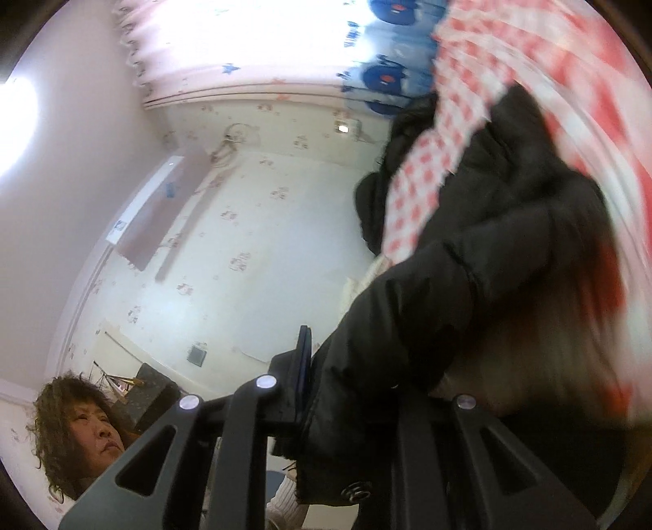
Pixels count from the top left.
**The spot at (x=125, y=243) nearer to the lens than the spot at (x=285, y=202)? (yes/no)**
yes

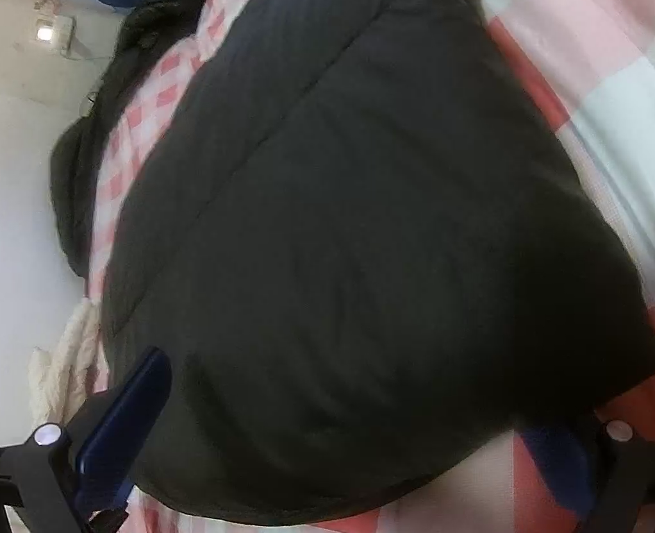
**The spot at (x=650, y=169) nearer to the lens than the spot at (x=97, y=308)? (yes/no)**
yes

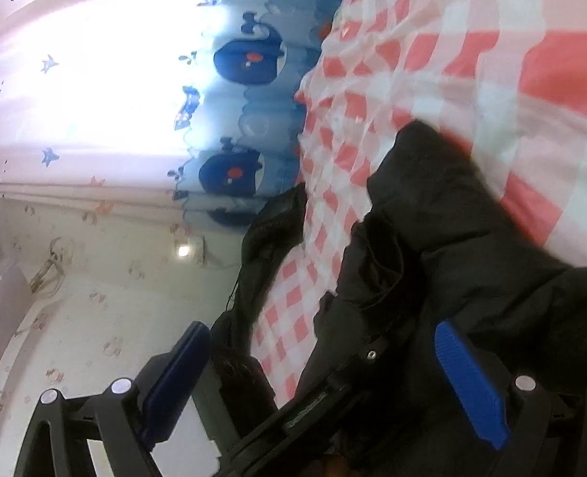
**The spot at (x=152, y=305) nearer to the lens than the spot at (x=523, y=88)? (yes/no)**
no

